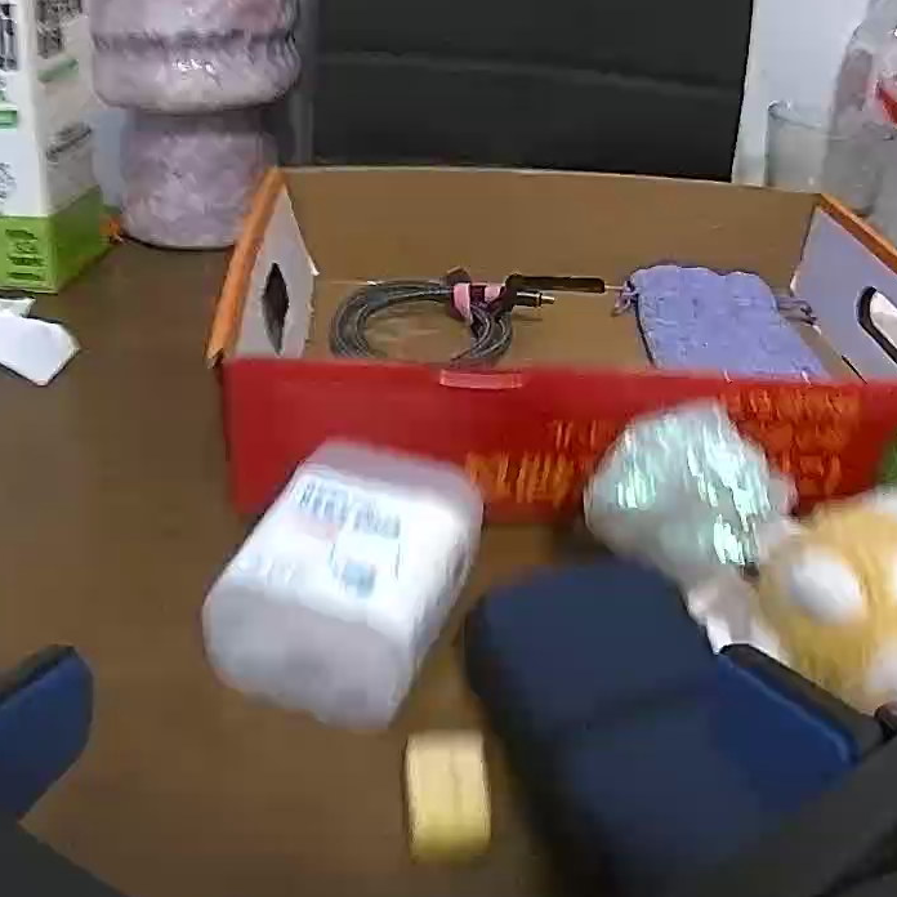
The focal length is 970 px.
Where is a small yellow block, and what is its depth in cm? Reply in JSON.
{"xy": [446, 794], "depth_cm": 24.6}
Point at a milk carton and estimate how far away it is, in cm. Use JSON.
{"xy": [10, 121], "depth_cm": 47.6}
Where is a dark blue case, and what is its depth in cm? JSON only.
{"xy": [614, 690], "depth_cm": 26.0}
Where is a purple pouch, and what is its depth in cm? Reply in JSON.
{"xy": [718, 334], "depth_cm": 49.2}
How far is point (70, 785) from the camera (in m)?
0.254
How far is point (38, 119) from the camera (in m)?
0.479
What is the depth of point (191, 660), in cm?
30.2
